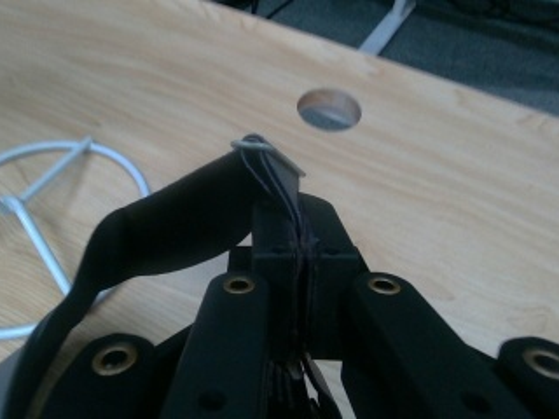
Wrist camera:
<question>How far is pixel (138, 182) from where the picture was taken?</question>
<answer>Approximately 24 centimetres.</answer>
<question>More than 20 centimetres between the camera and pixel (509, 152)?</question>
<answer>Yes</answer>
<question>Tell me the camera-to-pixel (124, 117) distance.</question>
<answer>28 centimetres from the camera.</answer>
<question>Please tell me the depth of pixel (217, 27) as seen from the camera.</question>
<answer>Roughly 35 centimetres from the viewpoint.</answer>
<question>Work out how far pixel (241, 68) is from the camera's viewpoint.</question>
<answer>Around 32 centimetres.</answer>
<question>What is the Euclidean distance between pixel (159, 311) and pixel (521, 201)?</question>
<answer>They're about 24 centimetres apart.</answer>
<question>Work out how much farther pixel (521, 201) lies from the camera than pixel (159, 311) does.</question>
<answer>Looks like 6 centimetres.</answer>
